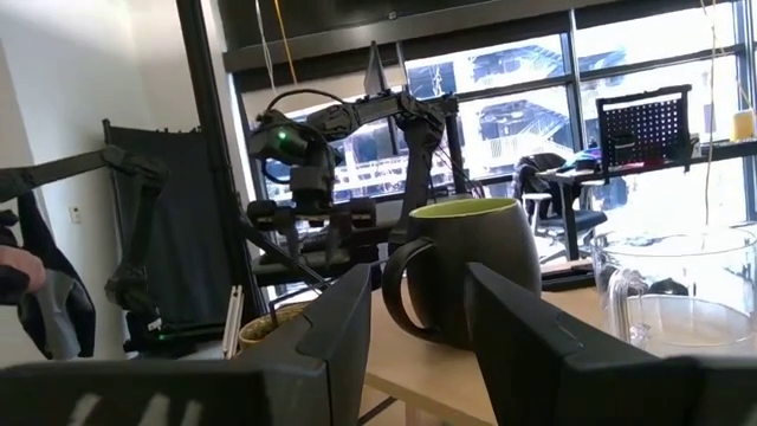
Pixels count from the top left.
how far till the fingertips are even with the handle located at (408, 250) 143mm
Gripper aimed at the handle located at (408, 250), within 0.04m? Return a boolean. false
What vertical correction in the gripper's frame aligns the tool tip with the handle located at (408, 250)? 61mm down
